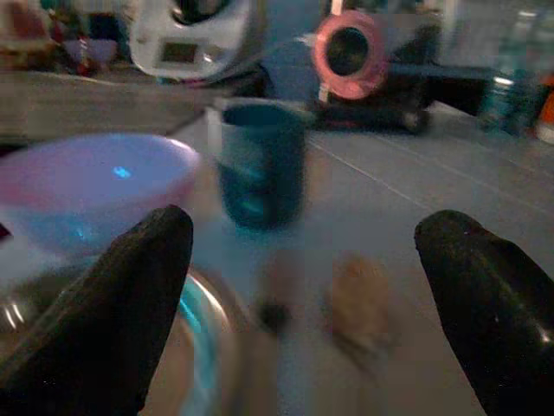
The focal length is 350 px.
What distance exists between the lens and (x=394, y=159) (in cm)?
42.6

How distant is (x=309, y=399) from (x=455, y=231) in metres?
0.119

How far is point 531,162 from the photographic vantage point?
0.425m

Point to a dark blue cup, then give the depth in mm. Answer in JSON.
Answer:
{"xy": [260, 159], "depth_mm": 232}

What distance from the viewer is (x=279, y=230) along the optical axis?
0.288 meters

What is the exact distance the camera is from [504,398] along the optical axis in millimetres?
65

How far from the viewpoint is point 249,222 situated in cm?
26.8

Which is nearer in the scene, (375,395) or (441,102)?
(375,395)

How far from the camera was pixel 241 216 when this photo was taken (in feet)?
0.878

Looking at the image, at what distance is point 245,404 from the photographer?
0.526ft

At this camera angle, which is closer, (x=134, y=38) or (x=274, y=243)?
(x=274, y=243)

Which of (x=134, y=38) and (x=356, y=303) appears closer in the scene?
(x=356, y=303)

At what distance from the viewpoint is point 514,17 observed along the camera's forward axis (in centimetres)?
53.6

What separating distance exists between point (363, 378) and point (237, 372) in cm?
6.2

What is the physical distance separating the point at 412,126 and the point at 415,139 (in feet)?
0.068

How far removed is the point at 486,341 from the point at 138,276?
70 millimetres

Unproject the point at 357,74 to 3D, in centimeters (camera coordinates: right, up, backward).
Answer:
(13.5, 21.5, -58.1)

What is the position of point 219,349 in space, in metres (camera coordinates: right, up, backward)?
(-0.027, -0.071, -0.168)
